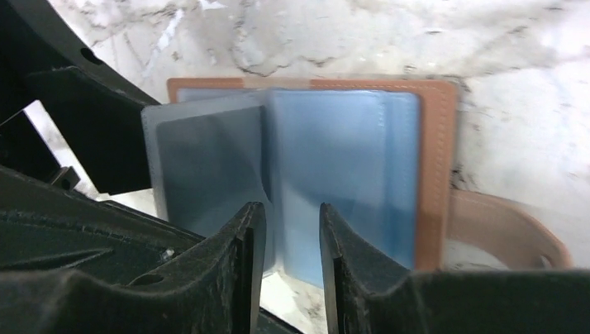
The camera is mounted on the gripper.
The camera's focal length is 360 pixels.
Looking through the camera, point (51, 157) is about 17 centimetres away.
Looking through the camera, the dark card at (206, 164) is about 15 centimetres away.
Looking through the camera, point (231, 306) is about 9 centimetres away.
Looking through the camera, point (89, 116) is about 15 centimetres away.
